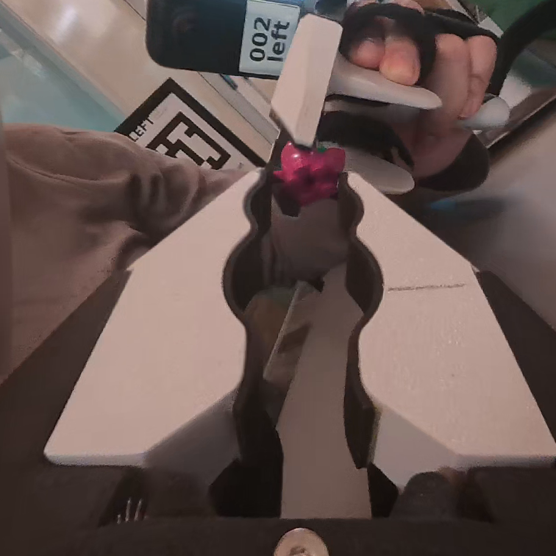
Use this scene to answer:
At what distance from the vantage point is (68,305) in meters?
0.318

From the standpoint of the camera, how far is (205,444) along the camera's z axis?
0.073m

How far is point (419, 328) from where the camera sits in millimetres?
83

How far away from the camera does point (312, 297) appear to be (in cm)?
43.9

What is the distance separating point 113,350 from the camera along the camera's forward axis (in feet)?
0.271

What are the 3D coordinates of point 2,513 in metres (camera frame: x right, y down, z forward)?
(-0.032, 0.027, 0.064)

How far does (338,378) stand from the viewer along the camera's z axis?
0.992ft

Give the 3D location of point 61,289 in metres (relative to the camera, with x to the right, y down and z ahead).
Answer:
(-0.136, 0.004, 0.322)

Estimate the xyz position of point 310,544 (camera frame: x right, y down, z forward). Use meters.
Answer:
(0.004, 0.028, 0.056)

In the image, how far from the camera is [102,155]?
1.325ft

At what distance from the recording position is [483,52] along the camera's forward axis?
20.7 centimetres

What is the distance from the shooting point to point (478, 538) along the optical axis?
0.178 ft
